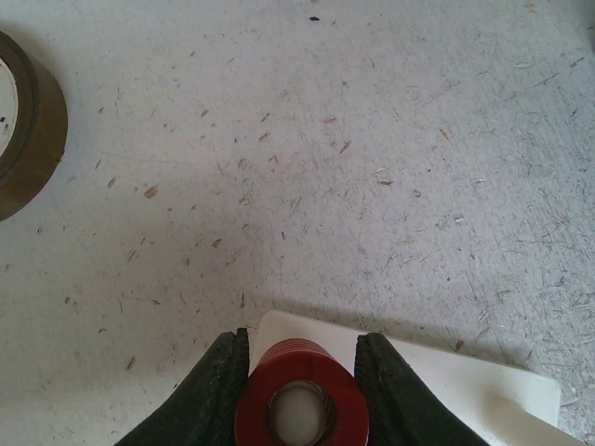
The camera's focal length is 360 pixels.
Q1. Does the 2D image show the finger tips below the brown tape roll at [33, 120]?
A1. yes

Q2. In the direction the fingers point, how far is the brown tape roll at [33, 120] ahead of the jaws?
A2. 9.0 cm

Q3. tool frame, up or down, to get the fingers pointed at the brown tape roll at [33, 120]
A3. up

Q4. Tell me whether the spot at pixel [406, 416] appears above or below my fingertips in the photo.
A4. below

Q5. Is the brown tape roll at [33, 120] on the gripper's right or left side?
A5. left

